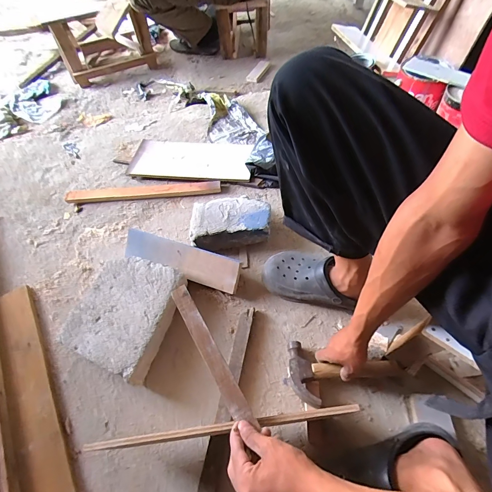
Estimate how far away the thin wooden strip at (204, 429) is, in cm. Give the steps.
Opposite edges: (81, 450), (359, 408)
Real size parallel to the image plane: about 40.9 cm
Size in pixels = sqrt((359 - 81)^2 + (450 - 408)^2) = 281 px
Focal length: about 300 px
Depth = focal length * real size / size in pixels = 300 * 40.9 / 281 = 43.7 cm
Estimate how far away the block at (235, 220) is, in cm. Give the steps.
Opposite edges: (189, 228), (270, 218)
Real size parallel to the image plane: about 21.7 cm
Size in pixels = sqrt((270 - 189)^2 + (228 - 218)^2) = 82 px
Depth = focal length * real size / size in pixels = 300 * 21.7 / 82 = 79.4 cm
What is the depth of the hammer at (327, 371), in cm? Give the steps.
Opposite edges: (288, 348), (401, 371)
Real size parallel to the image plane: about 23.1 cm
Size in pixels = sqrt((401 - 288)^2 + (371 - 348)^2) = 115 px
Depth = focal length * real size / size in pixels = 300 * 23.1 / 115 = 60.3 cm
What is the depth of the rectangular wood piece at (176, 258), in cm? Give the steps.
Opposite edges: (126, 244), (238, 278)
Real size parallel to the image plane: about 29.1 cm
Size in pixels = sqrt((238 - 126)^2 + (278 - 244)^2) = 117 px
Depth = focal length * real size / size in pixels = 300 * 29.1 / 117 = 74.6 cm
